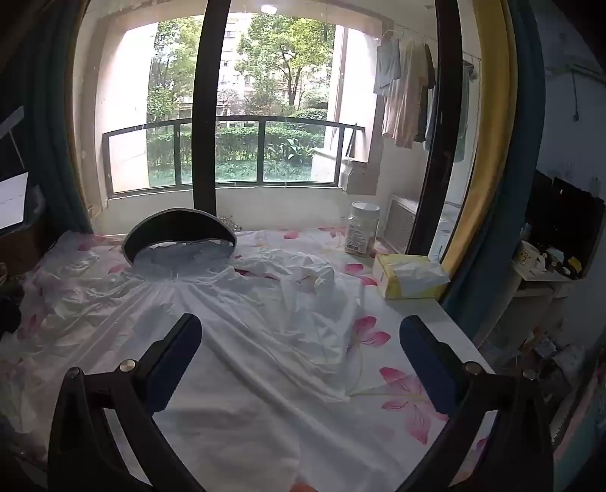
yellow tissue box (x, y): x=408, y=274
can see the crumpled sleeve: True.
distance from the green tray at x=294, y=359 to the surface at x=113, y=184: No green tray in this image.
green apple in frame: False.
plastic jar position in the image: x=361, y=227
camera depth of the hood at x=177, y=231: 49.0 cm.
